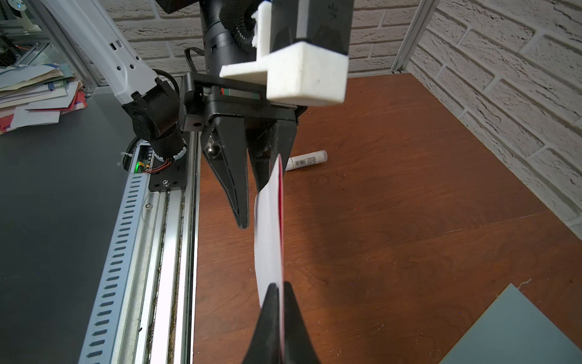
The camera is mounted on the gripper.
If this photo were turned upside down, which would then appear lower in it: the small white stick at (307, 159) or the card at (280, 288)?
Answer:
the small white stick
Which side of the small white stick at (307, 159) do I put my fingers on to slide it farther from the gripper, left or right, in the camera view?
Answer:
left
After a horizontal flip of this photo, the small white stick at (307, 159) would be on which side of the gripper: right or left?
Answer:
left
